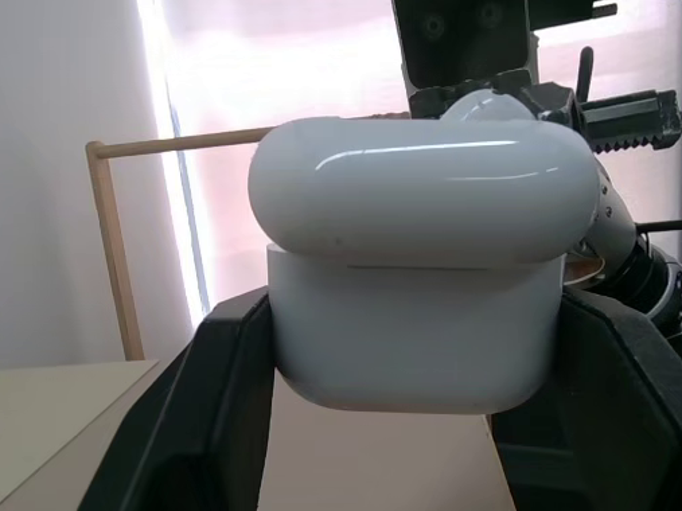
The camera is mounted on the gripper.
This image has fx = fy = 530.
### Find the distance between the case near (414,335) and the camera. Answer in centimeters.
8.7 cm

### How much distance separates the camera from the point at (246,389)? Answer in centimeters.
7.6 cm

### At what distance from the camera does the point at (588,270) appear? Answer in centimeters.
28.5 cm

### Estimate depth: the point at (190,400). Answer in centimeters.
6.6 cm

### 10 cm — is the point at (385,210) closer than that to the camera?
yes

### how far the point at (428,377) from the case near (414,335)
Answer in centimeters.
0.8 cm

